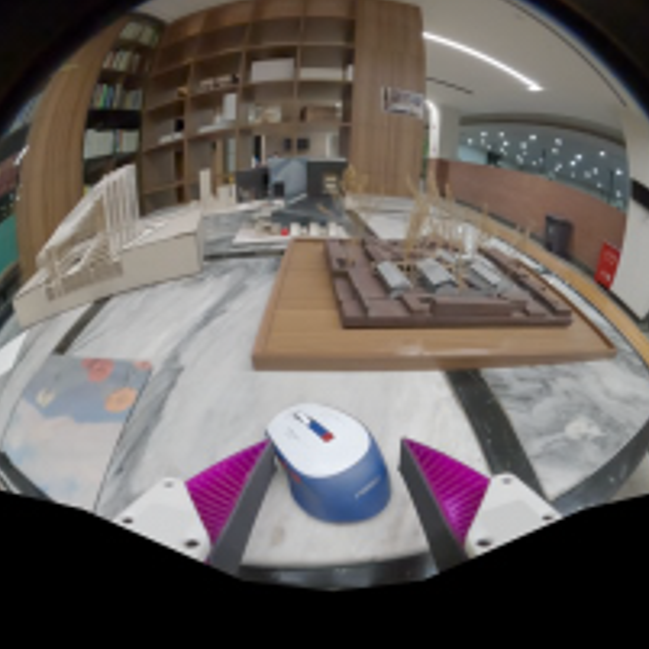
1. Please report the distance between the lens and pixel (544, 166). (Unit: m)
3.874 m
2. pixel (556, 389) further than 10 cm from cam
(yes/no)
Yes
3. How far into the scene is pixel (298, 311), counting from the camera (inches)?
14.7 in
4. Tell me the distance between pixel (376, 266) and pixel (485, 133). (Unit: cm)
770.4 cm
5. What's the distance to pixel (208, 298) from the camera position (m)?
0.424 m
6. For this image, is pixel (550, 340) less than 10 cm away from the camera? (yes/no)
No
